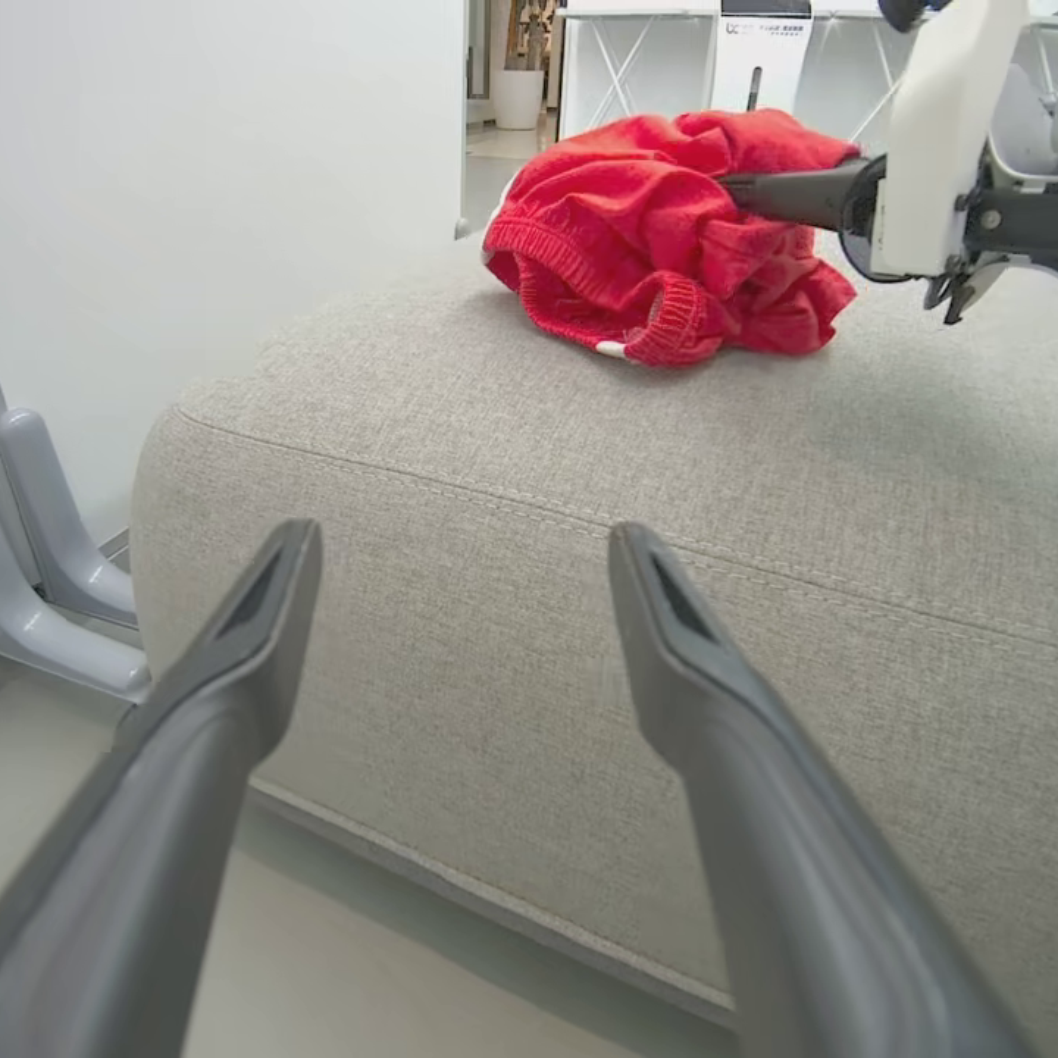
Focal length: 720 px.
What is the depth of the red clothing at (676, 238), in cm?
34.2
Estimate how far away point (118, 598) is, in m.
0.637
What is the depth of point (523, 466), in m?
0.302
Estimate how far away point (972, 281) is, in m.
0.243
